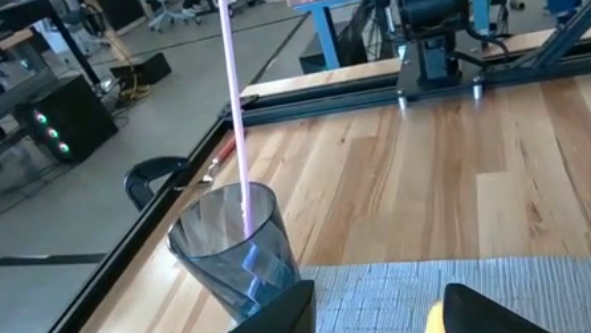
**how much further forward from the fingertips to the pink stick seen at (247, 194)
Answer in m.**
0.27 metres.

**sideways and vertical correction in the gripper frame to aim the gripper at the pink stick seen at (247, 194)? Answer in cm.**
Left 10 centimetres, then down 4 centimetres.

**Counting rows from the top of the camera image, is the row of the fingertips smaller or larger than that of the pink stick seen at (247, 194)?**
Larger.

